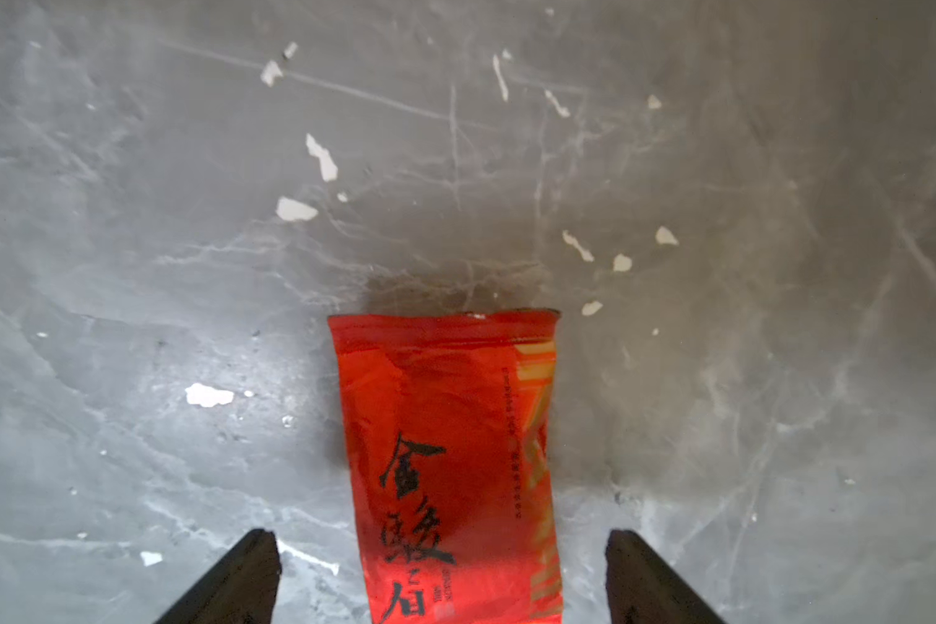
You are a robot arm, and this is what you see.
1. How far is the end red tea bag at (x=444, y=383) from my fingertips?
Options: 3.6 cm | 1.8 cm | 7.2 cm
3.6 cm
